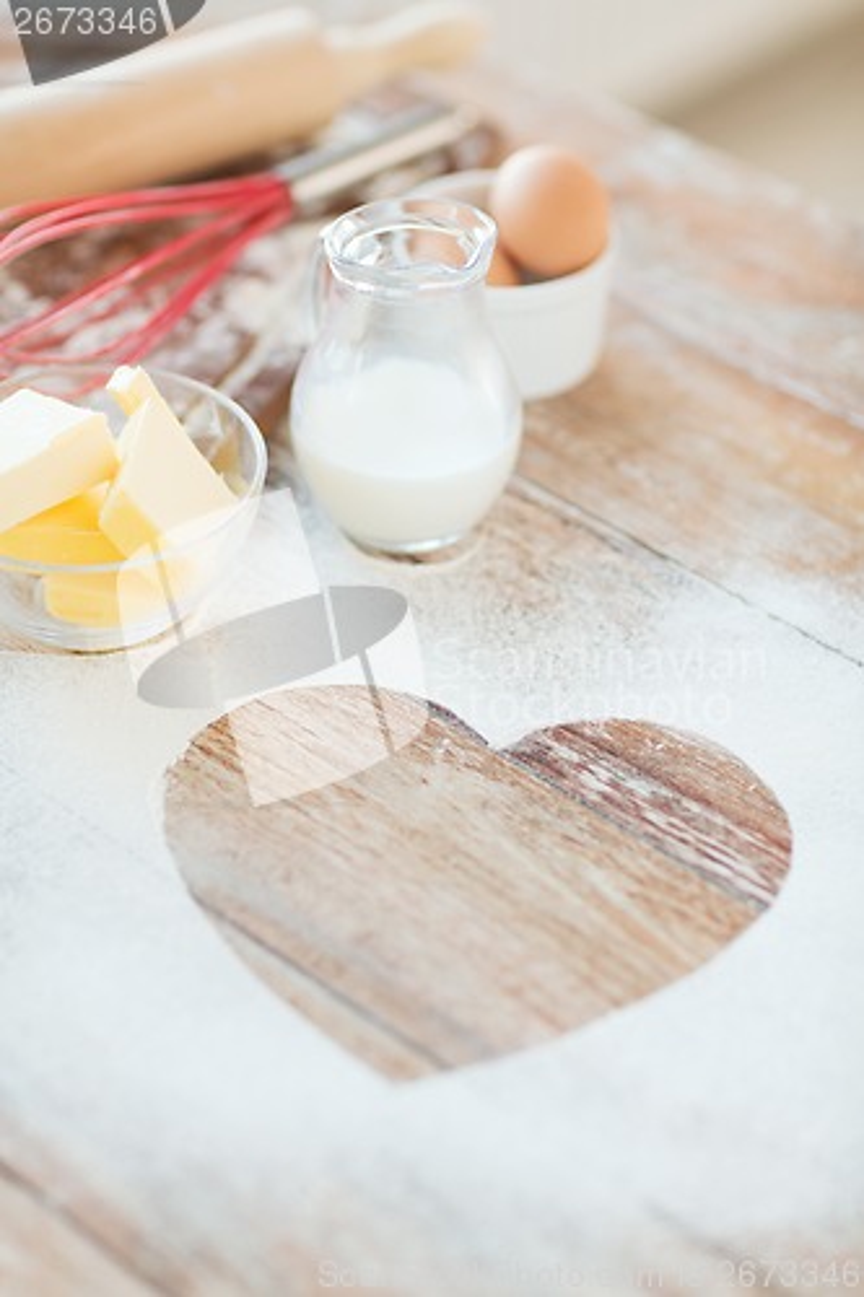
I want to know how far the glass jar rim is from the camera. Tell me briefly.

Its depth is about 758 mm.

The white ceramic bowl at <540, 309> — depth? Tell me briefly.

About 839 mm from the camera.

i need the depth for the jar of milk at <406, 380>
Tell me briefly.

About 772 mm from the camera.

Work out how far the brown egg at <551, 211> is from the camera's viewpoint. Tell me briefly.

Approximately 829 mm.

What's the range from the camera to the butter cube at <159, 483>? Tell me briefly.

Its depth is about 730 mm.

